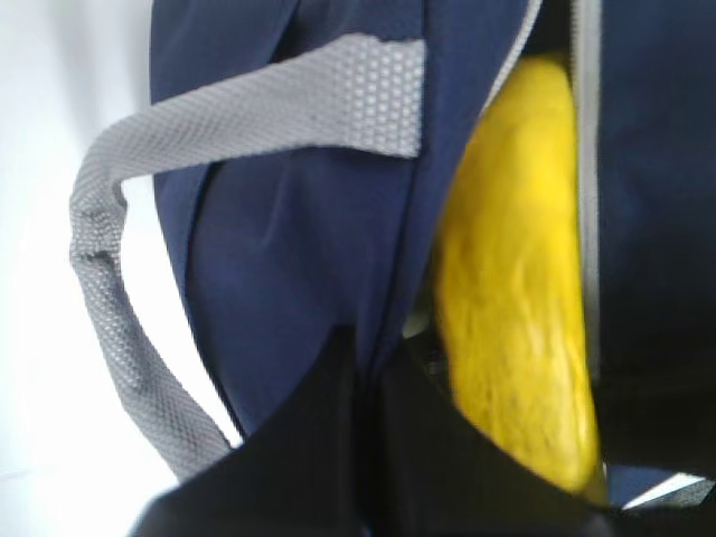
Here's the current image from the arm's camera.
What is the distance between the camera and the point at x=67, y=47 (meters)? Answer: Approx. 0.296 m.
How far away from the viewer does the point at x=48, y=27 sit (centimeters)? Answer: Approx. 29.2 cm.
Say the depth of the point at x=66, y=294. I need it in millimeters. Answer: Approx. 313 mm.
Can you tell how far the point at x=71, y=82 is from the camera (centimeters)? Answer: Approx. 29.8 cm.
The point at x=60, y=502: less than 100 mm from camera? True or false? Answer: False.
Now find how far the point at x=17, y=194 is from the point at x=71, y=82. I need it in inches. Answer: Approx. 2.6 in.
